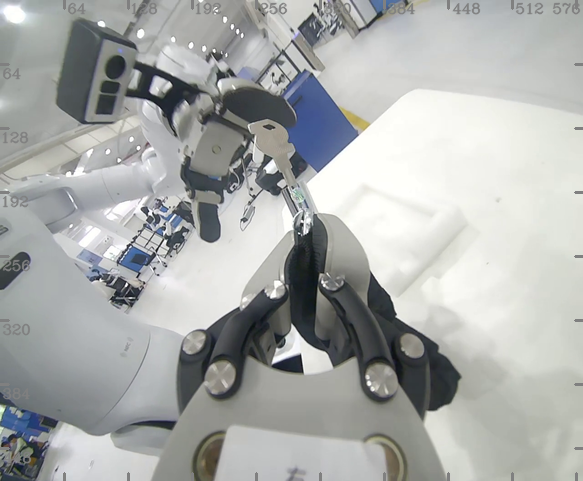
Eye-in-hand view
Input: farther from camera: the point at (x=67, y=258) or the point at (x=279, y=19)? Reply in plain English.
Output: the point at (x=279, y=19)
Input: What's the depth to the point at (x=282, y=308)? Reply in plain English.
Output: About 7.9 cm from the camera.
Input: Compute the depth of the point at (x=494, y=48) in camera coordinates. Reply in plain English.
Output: Depth: 152.9 cm.
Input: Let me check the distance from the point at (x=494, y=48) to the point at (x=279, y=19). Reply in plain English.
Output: approx 544.3 cm
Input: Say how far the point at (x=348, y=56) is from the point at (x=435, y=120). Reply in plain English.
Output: About 497.3 cm, straight-line.
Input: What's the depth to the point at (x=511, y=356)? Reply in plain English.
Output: Close to 21.1 cm.
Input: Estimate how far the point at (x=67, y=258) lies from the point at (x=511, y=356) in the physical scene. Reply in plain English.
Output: Around 68.2 cm.
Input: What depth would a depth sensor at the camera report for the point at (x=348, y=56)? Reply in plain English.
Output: Depth: 422.0 cm.
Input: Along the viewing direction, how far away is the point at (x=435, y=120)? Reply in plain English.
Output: Maybe 50.2 cm.
